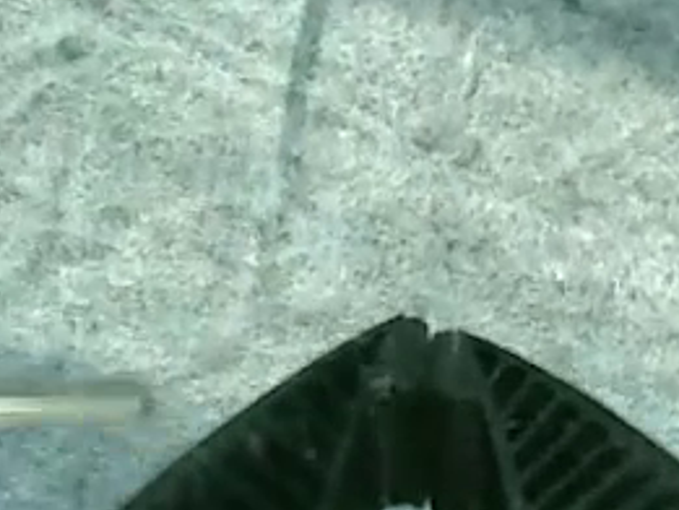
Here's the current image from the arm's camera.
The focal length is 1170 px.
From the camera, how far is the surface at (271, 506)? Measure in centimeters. I'd estimate 9.9 cm.
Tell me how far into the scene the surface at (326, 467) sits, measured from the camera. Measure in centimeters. Maybe 10.3 cm.
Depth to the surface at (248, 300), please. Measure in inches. It's about 8.2 in away.
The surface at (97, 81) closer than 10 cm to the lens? no
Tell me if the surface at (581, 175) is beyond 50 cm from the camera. no
